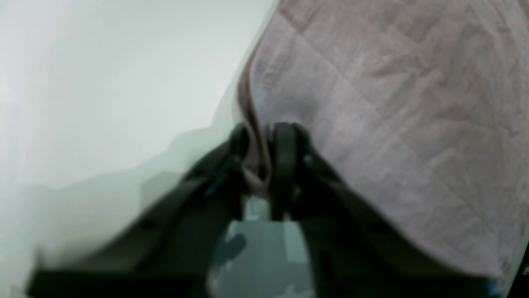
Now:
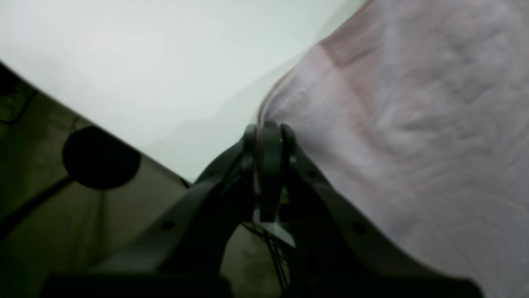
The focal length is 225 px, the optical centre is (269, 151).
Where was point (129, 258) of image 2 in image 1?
on the gripper
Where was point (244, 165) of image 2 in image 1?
on the gripper
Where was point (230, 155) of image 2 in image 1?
on the gripper
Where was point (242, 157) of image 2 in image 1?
on the gripper
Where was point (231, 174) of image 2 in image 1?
on the gripper
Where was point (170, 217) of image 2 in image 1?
on the gripper
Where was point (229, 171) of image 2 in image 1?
on the gripper
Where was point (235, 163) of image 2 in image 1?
on the gripper
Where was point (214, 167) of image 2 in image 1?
on the gripper
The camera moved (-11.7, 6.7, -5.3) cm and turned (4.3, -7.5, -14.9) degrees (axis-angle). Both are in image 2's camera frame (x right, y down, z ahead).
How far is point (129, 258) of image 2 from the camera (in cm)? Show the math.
Match in image 1: it moves with the camera, so can't triangulate
Depth by eye ≈ 5.1 cm
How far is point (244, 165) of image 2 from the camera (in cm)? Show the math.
Match in image 1: it moves with the camera, so can't triangulate
Depth by eye ≈ 9.3 cm
